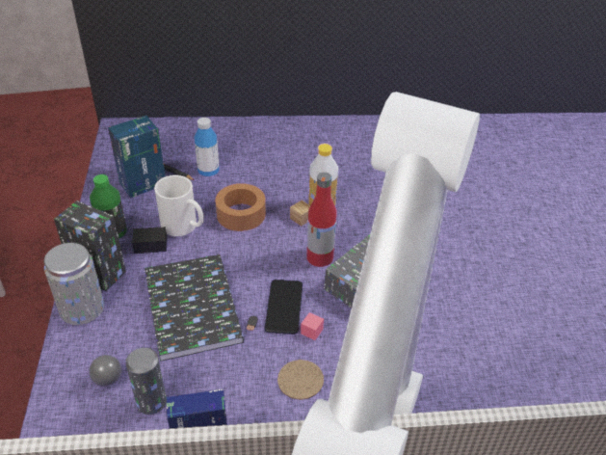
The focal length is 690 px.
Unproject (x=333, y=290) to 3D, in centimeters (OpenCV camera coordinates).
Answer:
(6.5, 13.3, 143.9)

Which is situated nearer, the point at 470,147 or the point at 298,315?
the point at 470,147

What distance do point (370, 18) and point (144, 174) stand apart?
2.266ft

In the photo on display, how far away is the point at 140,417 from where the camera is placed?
4.048 feet

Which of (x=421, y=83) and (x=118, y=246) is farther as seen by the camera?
(x=421, y=83)

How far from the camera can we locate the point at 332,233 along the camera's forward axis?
145.8cm

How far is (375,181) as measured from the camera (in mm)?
1733

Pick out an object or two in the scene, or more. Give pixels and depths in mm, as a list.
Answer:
- cube [300, 212]: 1584 mm
- coaster [301, 379]: 1292 mm
- can [146, 380]: 1164 mm
- box [137, 155]: 1602 mm

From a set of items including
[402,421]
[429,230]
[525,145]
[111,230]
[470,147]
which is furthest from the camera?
[525,145]

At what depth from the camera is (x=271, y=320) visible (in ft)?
4.556

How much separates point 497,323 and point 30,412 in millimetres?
908

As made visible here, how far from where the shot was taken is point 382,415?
63.6cm

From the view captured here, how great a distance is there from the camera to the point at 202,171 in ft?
5.656

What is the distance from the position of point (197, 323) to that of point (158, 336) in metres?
0.079

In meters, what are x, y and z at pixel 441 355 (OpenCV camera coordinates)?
(0.274, 0.252, 1.342)

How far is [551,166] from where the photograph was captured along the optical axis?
179.8 cm

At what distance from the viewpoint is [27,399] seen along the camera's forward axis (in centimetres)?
227.1

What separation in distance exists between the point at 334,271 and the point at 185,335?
32.4 centimetres
